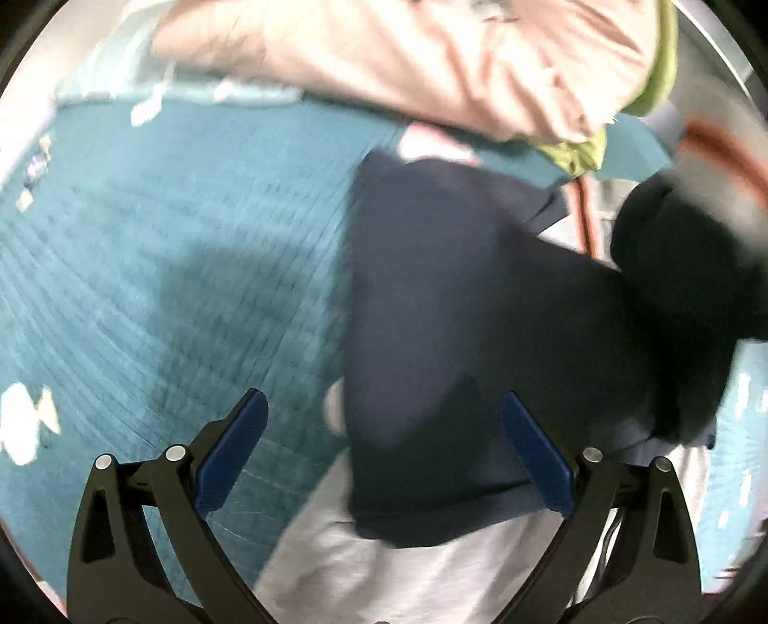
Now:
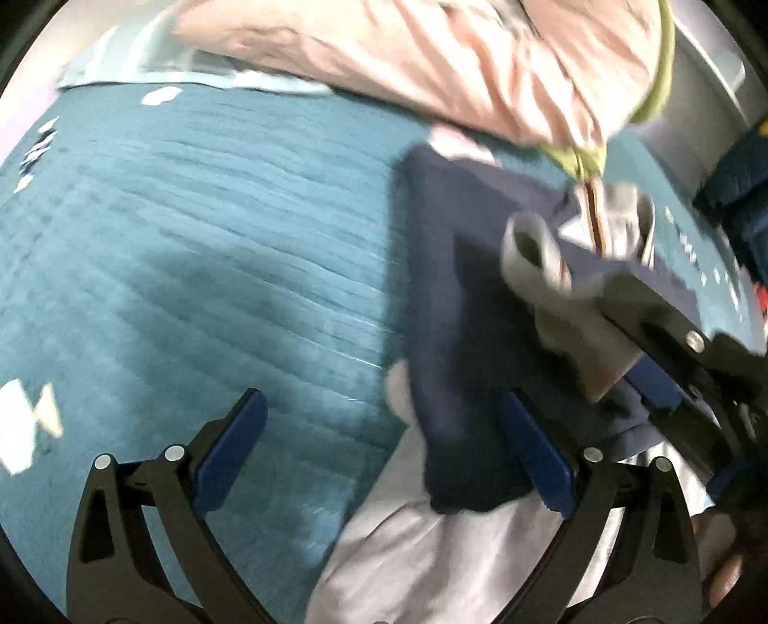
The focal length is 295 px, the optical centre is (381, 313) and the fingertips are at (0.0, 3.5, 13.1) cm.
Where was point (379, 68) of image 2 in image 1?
[343, 70]
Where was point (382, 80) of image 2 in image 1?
[346, 82]
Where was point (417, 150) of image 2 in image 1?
[372, 153]
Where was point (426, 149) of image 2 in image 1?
[386, 151]
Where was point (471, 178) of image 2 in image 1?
[433, 179]
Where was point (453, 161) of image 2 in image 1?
[414, 162]
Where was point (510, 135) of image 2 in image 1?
[488, 130]
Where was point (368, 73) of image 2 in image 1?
[332, 76]
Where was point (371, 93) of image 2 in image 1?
[338, 96]
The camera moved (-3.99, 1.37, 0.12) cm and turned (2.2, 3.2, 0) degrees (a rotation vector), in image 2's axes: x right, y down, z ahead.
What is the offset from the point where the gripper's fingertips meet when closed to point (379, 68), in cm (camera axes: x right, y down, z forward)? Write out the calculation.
Match in image 1: (343, 70)
Lens distortion: too large to triangulate
Depth by eye ≈ 18.5 cm
Right of the camera ≈ -0.2 cm
Down from the camera ≈ -20.8 cm
From the fingertips = (right, down, depth) - fingertips = (-0.2, -20.8, 18.5) - (0.0, 3.5, 13.1) = (-0.2, -24.3, 5.4) cm
If I closed now, would that point be between the fingertips? no
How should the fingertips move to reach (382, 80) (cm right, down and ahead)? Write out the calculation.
Match in image 1: (346, 82)
Lens distortion: too large to triangulate
Depth by eye ≈ 19.5 cm
Right of the camera ≈ 0.1 cm
Down from the camera ≈ -20.1 cm
From the fingertips = (right, down, depth) - fingertips = (0.1, -20.1, 19.5) - (0.0, 3.5, 13.1) = (0.1, -23.6, 6.4) cm
If I closed now, would that point be between the fingertips? no
